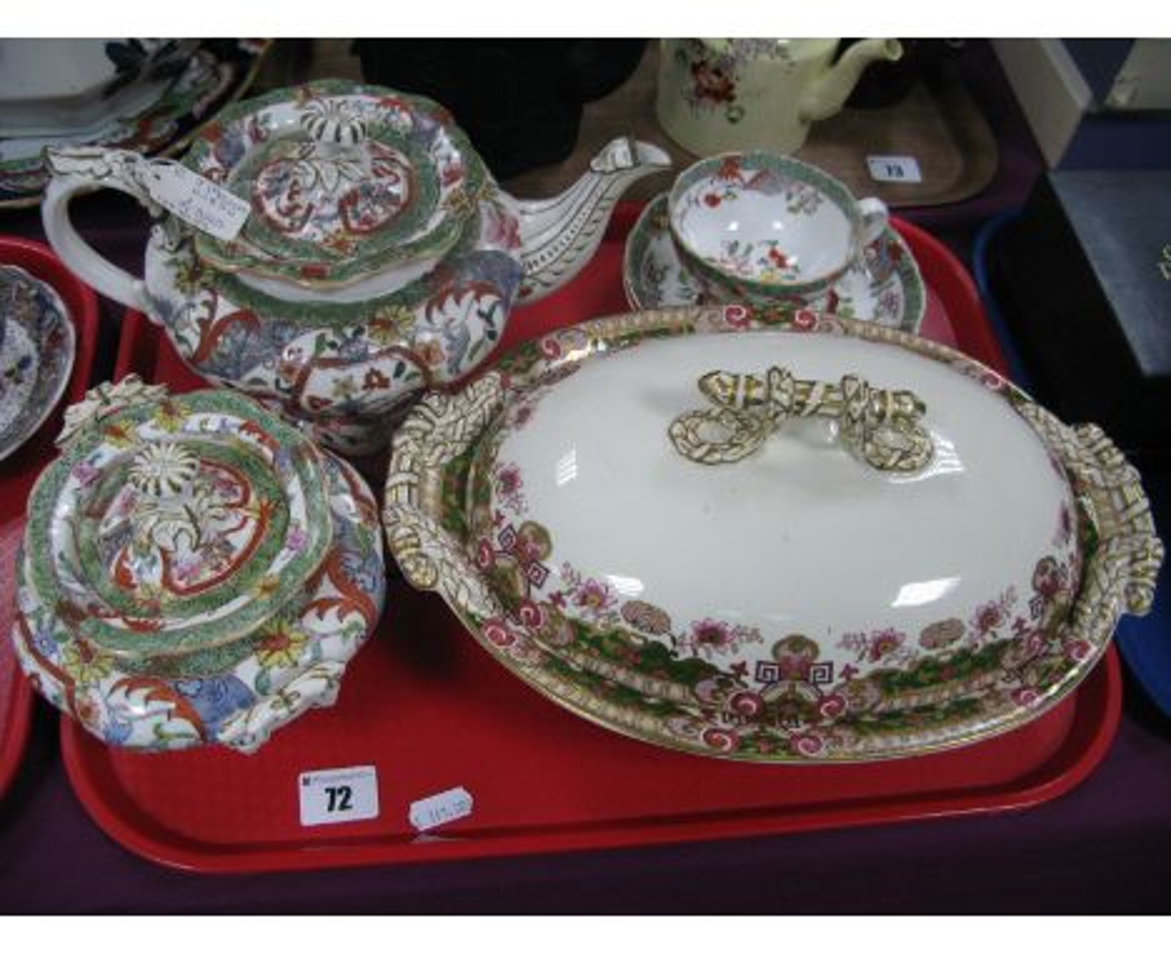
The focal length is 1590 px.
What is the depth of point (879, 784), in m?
0.675
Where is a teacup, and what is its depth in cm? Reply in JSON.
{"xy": [769, 226], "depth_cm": 83.0}
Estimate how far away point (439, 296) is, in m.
0.643
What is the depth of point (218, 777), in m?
0.663
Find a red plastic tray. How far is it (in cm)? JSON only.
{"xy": [529, 734], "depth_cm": 68.0}
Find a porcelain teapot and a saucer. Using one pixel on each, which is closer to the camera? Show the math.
Porcelain teapot: at (339, 251), depth: about 62.2 cm
Saucer: at (846, 296), depth: about 81.0 cm
Comparison: 62.2 < 81.0
Answer: porcelain teapot
